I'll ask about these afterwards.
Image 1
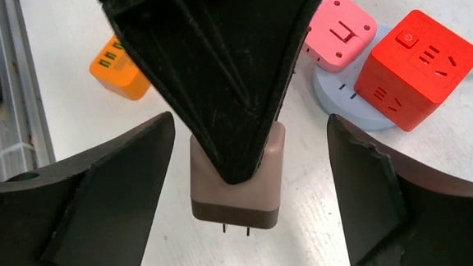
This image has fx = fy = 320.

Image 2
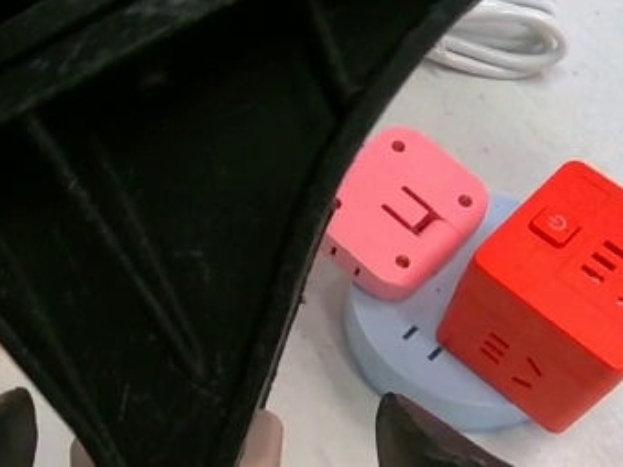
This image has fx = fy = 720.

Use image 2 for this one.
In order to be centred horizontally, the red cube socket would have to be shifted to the left.
